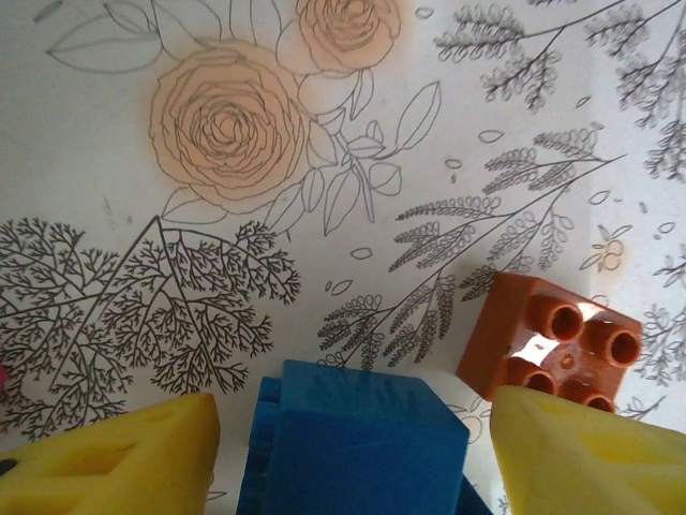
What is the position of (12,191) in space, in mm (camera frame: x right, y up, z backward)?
(-80, 16, -99)

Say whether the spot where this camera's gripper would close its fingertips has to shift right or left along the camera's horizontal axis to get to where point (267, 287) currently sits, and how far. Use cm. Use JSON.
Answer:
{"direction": "left", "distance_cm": 2.2}

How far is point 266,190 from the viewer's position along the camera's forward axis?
107mm

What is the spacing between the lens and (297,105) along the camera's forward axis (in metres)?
0.11

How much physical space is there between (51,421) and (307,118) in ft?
0.32

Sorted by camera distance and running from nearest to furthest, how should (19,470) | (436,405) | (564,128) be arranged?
(19,470), (436,405), (564,128)

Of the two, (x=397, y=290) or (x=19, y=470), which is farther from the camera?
(x=397, y=290)

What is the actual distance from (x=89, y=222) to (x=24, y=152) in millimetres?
22

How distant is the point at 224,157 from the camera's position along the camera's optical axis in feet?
0.34

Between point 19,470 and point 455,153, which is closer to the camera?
point 19,470

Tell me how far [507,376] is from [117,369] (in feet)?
0.31

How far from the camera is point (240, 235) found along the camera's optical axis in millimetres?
106

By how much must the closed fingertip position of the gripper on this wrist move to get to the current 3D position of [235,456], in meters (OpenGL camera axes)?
(-0.031, -0.017, -0.015)

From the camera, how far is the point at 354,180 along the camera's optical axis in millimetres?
109

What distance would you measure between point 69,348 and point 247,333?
43mm

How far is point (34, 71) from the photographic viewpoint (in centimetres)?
9.8

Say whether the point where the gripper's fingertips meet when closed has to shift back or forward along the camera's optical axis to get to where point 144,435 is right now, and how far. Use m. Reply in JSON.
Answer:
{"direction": "back", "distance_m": 0.022}

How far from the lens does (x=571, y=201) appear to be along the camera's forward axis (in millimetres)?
118

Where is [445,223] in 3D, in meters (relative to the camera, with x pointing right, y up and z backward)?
(0.027, 0.009, -0.113)

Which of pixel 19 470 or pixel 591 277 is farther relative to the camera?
pixel 591 277

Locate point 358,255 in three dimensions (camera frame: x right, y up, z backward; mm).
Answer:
(3, 1, -110)

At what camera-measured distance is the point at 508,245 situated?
11.6 cm

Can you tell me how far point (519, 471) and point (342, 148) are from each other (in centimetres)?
8.3

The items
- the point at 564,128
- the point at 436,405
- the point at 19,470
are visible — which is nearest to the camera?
the point at 19,470

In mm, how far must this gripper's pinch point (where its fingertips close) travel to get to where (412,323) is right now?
30

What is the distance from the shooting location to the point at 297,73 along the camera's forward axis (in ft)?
0.35
